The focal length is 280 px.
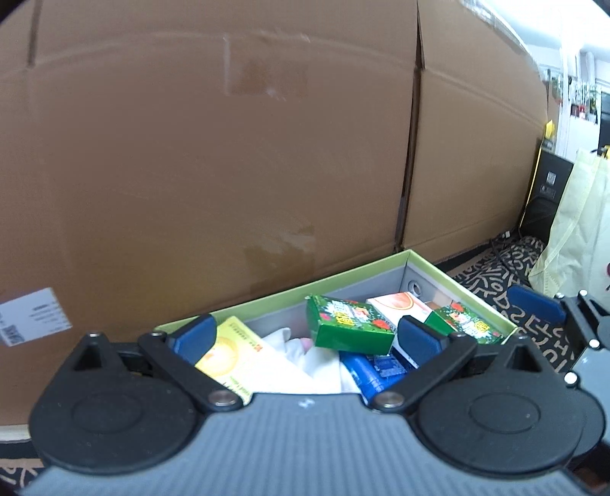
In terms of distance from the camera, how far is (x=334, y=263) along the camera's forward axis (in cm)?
28.6

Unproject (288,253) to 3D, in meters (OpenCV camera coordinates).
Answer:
(-0.015, 0.006, 0.248)

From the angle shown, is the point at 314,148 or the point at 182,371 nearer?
the point at 182,371

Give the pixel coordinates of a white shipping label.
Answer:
(32, 321)

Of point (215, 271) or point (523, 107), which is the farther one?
point (523, 107)

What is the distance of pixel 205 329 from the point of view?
0.11 meters

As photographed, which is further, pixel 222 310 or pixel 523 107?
pixel 523 107

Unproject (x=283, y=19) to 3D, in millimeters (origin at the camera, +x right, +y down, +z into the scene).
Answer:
(-16, -162, 153)

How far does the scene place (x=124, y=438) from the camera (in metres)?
0.04

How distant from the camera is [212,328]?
0.391 ft

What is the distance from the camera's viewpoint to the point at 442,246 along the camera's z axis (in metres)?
0.40

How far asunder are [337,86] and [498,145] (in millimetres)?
364

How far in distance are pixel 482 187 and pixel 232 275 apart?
41.5 centimetres

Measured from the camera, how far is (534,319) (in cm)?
31.6

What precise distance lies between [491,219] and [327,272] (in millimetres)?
404

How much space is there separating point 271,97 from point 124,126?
0.10 metres

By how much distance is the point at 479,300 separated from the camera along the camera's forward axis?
0.754 feet

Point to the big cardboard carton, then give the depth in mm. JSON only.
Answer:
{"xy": [210, 153], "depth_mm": 175}

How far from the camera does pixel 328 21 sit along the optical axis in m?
0.17

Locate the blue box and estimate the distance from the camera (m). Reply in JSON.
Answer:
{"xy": [378, 368], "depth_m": 0.192}
